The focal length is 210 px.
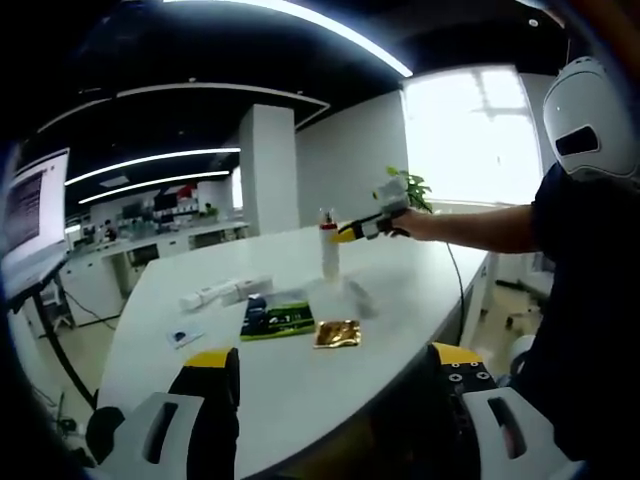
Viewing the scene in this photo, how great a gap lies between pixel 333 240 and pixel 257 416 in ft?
1.23

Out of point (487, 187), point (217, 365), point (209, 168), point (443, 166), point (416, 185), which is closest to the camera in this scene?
point (217, 365)

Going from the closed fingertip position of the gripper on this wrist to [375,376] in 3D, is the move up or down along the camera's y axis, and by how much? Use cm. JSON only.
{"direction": "down", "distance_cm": 8.6}

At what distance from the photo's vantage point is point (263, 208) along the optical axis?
285.8 cm

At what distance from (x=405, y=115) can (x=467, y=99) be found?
0.89 meters

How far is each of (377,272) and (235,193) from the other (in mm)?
4945

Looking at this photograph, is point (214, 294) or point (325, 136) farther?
point (325, 136)

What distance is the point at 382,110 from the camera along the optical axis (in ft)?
7.98

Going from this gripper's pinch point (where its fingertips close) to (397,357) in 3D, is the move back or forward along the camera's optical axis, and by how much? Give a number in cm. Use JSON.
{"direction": "forward", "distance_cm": 10.3}

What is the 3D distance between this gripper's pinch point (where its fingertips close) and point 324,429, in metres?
0.11

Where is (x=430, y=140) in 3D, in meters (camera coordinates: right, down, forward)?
(1.243, -1.381, 2.143)

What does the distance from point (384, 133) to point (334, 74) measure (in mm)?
1097

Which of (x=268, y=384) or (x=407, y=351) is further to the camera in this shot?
(x=407, y=351)

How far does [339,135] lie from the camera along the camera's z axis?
310.5cm

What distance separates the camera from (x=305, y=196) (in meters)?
4.05

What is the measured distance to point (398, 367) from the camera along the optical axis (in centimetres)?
21.0

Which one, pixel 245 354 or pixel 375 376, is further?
pixel 245 354

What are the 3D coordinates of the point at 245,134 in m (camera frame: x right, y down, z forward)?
(-1.298, -1.822, 2.730)

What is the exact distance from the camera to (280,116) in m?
2.71

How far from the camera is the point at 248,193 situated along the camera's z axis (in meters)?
2.94

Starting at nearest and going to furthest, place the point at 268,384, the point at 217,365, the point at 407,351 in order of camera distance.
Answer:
1. the point at 217,365
2. the point at 268,384
3. the point at 407,351

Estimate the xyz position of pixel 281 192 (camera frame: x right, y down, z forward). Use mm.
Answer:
(-708, -884, 2988)

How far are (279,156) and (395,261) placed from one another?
283.9cm

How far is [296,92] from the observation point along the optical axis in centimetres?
240.0

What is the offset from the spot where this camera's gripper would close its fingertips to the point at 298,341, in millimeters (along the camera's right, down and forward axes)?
(-41, 73, 152)

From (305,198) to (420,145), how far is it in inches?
96.19

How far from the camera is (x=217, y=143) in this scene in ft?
12.45
